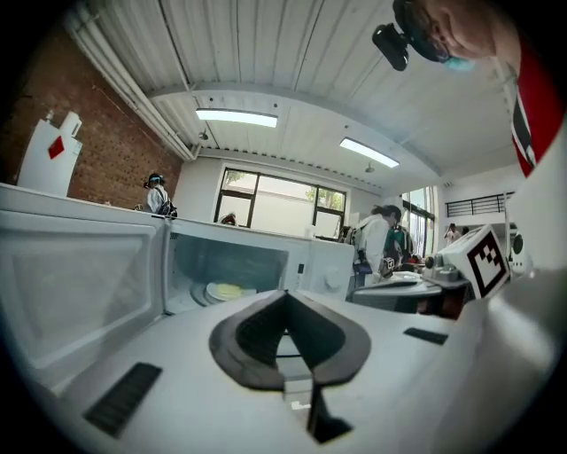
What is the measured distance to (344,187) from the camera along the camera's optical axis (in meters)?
3.482

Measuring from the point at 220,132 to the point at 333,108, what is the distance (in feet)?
6.894

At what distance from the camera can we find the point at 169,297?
0.223 meters

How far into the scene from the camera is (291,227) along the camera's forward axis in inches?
134.34

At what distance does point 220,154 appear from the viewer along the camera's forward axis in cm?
276.6

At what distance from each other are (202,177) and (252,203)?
1351 millimetres

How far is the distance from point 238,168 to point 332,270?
348.8cm

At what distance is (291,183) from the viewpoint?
3.459 metres

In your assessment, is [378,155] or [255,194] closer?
[378,155]

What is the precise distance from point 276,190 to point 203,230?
10.700ft

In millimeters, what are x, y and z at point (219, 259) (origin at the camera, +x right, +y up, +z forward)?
(-243, -132, 465)

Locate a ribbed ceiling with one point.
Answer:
(267, 53)

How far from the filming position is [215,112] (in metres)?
1.307

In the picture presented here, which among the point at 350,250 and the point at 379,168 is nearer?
the point at 350,250

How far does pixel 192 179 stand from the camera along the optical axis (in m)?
2.713

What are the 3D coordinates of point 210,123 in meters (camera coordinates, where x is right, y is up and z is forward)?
(-1.341, 1.838, 1.912)

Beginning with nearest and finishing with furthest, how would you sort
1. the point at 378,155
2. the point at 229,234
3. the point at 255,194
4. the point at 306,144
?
the point at 229,234
the point at 378,155
the point at 306,144
the point at 255,194

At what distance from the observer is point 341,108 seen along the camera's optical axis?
133.1cm
